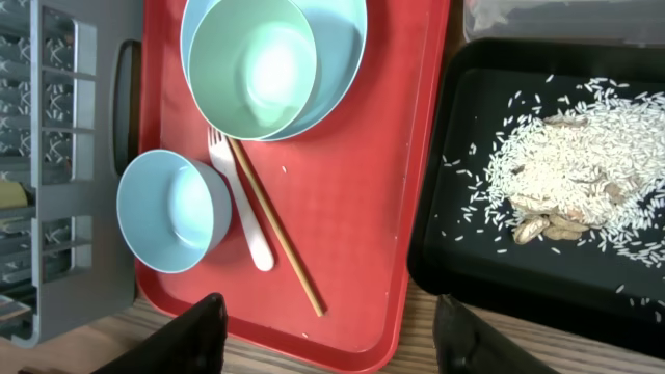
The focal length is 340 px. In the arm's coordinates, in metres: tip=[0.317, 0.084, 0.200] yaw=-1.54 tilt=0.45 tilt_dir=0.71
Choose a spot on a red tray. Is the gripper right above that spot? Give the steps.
Red tray: at (345, 192)
Going straight down, the gripper lands at: (399, 209)
Gap right in the picture ≈ -0.048 m
Gap up in the picture ≈ 0.012 m
Picture right, in the arm's axes = (cos(yaw), sin(yaw)) = (cos(-1.54), sin(-1.54)) = (0.031, -1.000)
Picture up, in the arm's axes = (-sin(yaw), cos(yaw)) = (1.000, 0.031)
Move = gap right · picture right + gap up · picture up = -0.048 · (0.031, -1.000) + 0.012 · (1.000, 0.031) = (0.011, 0.048) m
New position = tip + move = (0.317, 0.084) + (0.011, 0.048) = (0.328, 0.132) m
Distance to move = √(0.011² + 0.048²) = 0.049 m
Lined up (within 0.02 m)? 0.049 ≥ 0.02, so no
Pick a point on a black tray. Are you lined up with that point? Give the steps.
Black tray: at (541, 286)
Going straight down, the gripper lands at: (399, 209)
Gap right in the picture ≈ 0.107 m
Gap up in the picture ≈ -0.052 m
Picture right, in the arm's axes = (cos(yaw), sin(yaw)) = (cos(-1.54), sin(-1.54)) = (0.031, -1.000)
Picture up, in the arm's axes = (-sin(yaw), cos(yaw)) = (1.000, 0.031)
Move = gap right · picture right + gap up · picture up = 0.107 · (0.031, -1.000) + (-0.052) · (1.000, 0.031) = (-0.049, -0.109) m
New position = tip + move = (0.317, 0.084) + (-0.049, -0.109) = (0.268, -0.025) m
Distance to move = √((-0.049)² + (-0.109)²) = 0.120 m
Lined up (within 0.02 m)? 0.120 ≥ 0.02, so no
